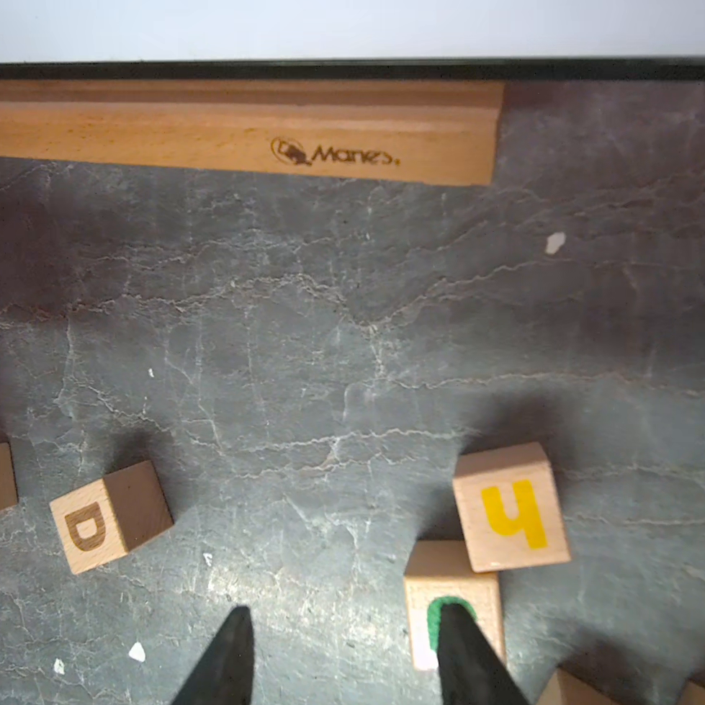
How far is it, along the gripper's heading, from the fingertips to the green-lettered block at <444, 572> in millimetres?

49 mm or so.

Tell me whether the green-lettered block at <444, 572> is left or right of the end effector.

For the green-lettered block at <444, 572>, it's right.

